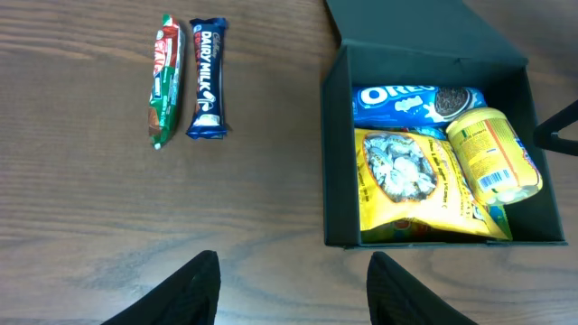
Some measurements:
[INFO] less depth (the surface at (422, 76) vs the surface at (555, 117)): surface at (555, 117)
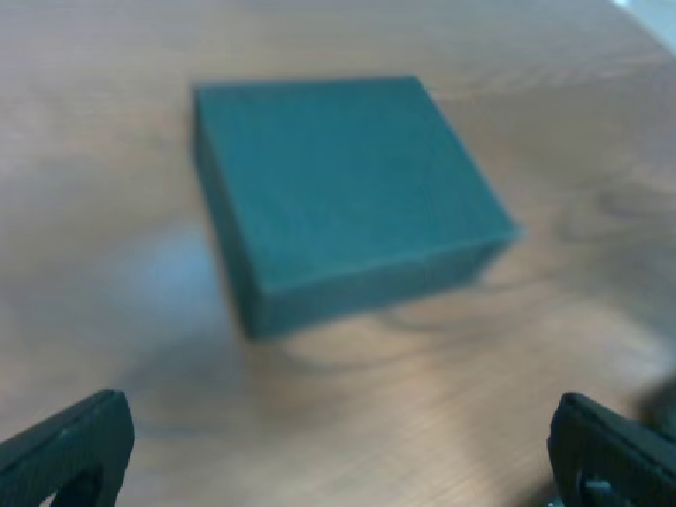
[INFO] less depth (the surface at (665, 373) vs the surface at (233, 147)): surface at (233, 147)
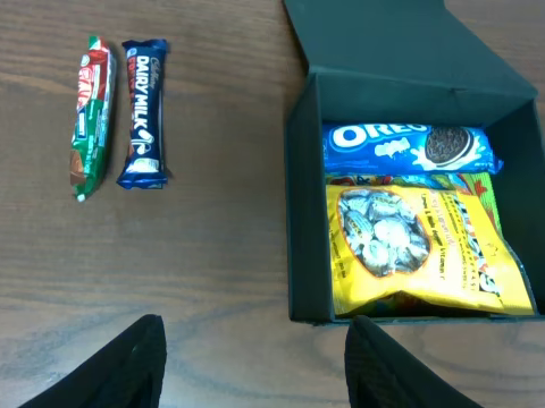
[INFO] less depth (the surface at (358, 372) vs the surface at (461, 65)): surface at (358, 372)
